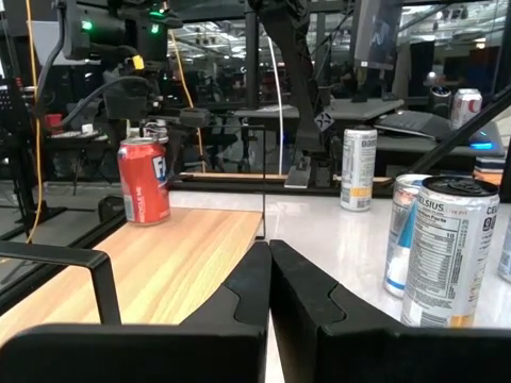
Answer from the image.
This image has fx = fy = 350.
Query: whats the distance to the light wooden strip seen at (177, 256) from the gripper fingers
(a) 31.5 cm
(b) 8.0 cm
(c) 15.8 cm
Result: (a) 31.5 cm
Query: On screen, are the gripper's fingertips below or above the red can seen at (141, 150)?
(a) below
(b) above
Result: (a) below
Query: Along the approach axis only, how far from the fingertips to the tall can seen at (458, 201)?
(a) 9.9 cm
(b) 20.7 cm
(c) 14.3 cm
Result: (c) 14.3 cm
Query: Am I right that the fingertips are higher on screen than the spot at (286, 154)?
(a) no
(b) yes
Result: (a) no
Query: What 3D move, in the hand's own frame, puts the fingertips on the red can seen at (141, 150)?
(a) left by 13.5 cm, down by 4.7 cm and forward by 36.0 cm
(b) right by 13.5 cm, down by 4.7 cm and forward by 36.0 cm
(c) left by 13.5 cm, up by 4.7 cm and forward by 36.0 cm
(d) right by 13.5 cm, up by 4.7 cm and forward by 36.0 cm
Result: (a) left by 13.5 cm, down by 4.7 cm and forward by 36.0 cm
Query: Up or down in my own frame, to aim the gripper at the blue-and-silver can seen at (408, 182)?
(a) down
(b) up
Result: (a) down
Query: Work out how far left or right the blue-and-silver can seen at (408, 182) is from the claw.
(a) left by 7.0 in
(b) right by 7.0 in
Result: (b) right by 7.0 in
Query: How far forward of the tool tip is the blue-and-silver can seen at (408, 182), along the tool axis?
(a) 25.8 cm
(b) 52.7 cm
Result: (a) 25.8 cm
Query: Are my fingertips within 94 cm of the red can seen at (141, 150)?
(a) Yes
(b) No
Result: (a) Yes
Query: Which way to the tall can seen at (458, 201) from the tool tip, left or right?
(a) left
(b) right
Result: (b) right
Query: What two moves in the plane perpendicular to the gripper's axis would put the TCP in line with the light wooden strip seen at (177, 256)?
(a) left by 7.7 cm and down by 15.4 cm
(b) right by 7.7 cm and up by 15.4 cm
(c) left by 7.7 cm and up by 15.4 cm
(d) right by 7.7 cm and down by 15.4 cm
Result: (a) left by 7.7 cm and down by 15.4 cm
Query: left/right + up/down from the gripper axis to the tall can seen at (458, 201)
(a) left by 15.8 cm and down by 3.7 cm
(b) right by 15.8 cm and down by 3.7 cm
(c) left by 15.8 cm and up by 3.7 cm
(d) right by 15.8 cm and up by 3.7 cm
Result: (b) right by 15.8 cm and down by 3.7 cm
